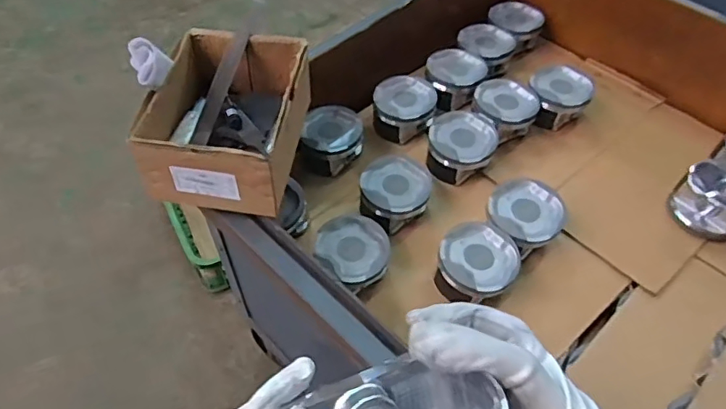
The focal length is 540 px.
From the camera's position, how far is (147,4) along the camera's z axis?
193.4 cm

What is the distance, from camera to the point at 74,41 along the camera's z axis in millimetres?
1681

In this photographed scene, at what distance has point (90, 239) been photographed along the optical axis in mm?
1328

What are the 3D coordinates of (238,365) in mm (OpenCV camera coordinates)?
(-267, 345, 1131)

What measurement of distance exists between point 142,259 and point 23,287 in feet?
0.913

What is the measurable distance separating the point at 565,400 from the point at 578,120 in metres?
0.721

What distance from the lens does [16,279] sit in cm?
122.9

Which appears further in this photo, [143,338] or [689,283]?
[143,338]

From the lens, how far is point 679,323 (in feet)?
2.252

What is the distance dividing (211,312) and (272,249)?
0.729 metres

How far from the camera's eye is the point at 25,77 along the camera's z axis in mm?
1611

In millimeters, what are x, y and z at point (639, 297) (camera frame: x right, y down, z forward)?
(336, 114, 696)

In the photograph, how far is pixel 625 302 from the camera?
0.698 meters

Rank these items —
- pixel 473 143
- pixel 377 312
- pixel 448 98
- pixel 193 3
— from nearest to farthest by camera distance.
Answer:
pixel 377 312 < pixel 473 143 < pixel 448 98 < pixel 193 3

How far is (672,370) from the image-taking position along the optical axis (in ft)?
2.202

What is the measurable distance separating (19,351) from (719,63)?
142.7cm

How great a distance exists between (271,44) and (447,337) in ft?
1.545

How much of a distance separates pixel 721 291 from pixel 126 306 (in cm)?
116.8

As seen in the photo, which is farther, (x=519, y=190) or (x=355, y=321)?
(x=519, y=190)

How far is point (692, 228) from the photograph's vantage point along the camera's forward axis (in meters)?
0.750

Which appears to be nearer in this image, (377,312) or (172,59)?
(172,59)

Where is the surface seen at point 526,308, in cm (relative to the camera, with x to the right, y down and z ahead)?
(19.9, 12.8, 68.5)

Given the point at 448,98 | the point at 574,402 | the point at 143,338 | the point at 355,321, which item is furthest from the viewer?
the point at 143,338
